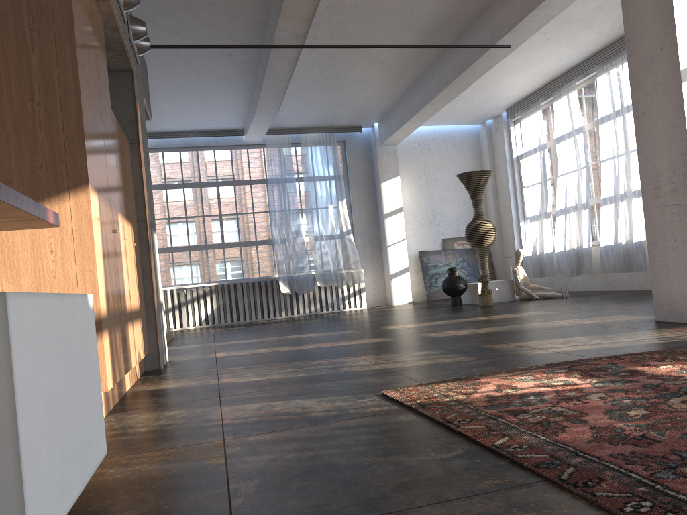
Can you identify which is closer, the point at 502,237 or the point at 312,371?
the point at 312,371

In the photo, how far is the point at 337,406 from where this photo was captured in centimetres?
296

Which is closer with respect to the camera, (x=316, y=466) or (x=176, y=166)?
(x=316, y=466)

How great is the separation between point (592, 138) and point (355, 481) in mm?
10115

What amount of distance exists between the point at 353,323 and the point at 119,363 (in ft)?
17.1

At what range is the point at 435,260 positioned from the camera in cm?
1345

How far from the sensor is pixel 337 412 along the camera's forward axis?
281cm

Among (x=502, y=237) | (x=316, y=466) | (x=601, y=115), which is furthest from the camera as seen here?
(x=502, y=237)

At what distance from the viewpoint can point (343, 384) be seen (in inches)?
140

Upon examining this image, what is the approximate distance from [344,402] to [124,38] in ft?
11.5

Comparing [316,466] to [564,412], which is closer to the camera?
[316,466]

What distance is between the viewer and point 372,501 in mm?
1639

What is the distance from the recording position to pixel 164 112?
10642 millimetres

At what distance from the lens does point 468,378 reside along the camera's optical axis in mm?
3219

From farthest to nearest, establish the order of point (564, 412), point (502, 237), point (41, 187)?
point (502, 237) > point (41, 187) > point (564, 412)

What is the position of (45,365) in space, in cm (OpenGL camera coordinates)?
(-76, -22, -140)

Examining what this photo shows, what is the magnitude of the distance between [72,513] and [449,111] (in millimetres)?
11757

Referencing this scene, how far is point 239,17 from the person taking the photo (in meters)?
7.28

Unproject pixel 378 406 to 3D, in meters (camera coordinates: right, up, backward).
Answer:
(0.05, -0.65, -2.85)

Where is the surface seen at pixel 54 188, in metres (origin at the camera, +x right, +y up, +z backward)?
(-1.66, 0.43, -3.13)

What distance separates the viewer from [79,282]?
10.3 feet

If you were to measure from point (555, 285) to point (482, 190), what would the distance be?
289cm

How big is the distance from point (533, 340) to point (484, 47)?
14.1ft
